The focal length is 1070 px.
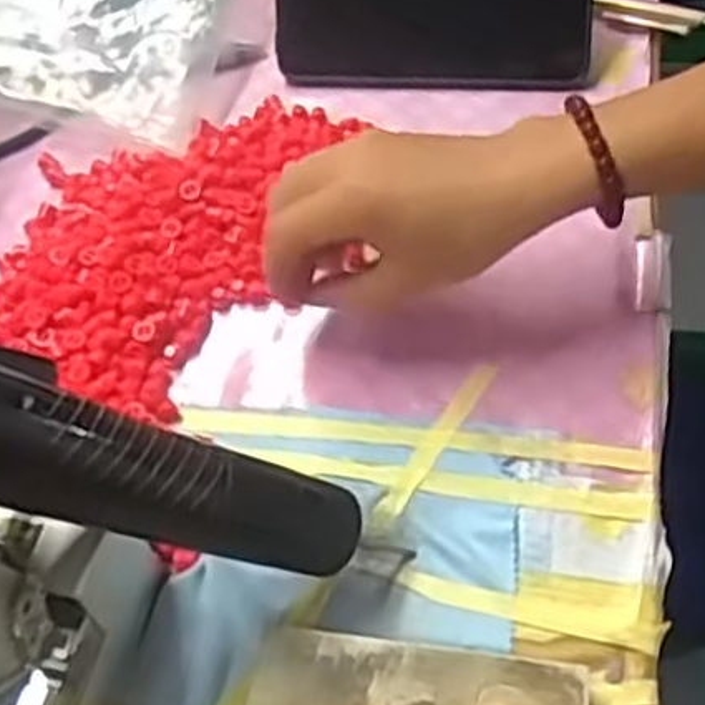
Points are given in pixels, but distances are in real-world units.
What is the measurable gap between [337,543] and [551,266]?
0.189 meters

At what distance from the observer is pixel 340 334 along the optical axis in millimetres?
476

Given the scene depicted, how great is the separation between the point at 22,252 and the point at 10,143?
79 millimetres

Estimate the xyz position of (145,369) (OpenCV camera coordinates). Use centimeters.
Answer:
(-8.9, 0.6, 47.3)

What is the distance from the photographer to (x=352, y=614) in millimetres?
420

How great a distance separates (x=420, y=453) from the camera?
1.479 ft

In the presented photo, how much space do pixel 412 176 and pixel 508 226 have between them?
48 mm

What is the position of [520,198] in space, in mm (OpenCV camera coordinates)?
(66, -60, 412)

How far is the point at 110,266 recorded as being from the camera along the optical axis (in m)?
0.498

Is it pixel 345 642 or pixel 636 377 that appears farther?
pixel 636 377

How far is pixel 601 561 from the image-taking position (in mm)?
423

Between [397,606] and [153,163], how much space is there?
10.13 inches

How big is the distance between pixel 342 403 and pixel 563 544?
0.368ft

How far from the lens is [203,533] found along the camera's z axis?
0.360 metres

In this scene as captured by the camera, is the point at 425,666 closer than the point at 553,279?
Yes

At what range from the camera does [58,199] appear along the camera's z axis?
55.7cm

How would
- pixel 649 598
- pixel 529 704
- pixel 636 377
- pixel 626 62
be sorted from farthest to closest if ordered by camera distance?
pixel 626 62 > pixel 636 377 > pixel 649 598 > pixel 529 704

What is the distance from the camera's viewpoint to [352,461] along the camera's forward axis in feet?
1.479

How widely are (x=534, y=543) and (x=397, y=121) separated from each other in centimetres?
25.4

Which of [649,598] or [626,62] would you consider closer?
[649,598]

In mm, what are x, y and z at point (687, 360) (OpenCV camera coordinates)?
(241, 6, 759)

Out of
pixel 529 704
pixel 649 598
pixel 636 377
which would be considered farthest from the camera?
pixel 636 377

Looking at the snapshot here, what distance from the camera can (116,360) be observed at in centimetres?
47.6
